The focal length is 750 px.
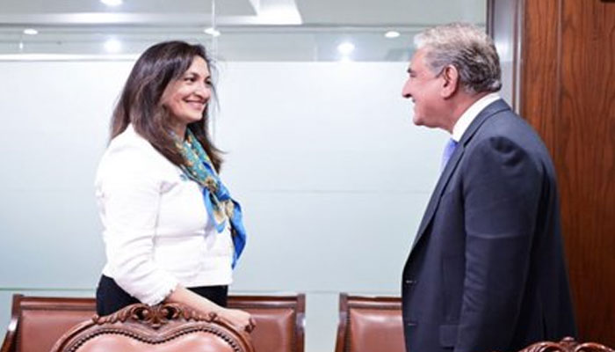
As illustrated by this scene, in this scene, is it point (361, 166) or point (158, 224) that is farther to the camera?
point (361, 166)

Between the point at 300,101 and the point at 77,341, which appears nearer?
the point at 77,341

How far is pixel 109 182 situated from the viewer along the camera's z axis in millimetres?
1741

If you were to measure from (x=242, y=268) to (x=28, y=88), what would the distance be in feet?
4.20

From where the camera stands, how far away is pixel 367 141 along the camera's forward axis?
334 centimetres

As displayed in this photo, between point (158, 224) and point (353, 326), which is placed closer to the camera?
point (158, 224)

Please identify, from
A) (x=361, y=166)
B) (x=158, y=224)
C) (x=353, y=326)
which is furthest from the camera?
(x=361, y=166)

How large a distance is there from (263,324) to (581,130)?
119 cm

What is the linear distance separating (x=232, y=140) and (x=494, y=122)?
2080 millimetres

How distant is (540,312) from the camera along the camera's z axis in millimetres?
1441

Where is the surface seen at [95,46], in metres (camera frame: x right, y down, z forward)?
(-0.96, -0.59, 3.38)

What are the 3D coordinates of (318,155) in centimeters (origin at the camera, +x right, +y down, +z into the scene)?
(5, -9, 336)

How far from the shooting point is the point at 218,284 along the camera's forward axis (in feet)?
6.20

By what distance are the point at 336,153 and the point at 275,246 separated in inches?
19.8

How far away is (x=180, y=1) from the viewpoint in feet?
11.1

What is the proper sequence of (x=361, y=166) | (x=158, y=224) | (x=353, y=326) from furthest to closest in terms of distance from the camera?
(x=361, y=166), (x=353, y=326), (x=158, y=224)

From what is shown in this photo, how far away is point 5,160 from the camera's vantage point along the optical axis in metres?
3.44

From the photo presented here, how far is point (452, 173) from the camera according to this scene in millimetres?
1469

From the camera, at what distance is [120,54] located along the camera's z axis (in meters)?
3.38

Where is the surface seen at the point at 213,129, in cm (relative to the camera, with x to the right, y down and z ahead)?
(-42, -21, 336)

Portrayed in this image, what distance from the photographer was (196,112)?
1.93 m

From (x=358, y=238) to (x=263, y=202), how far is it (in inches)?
18.0

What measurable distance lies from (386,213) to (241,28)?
3.47 feet
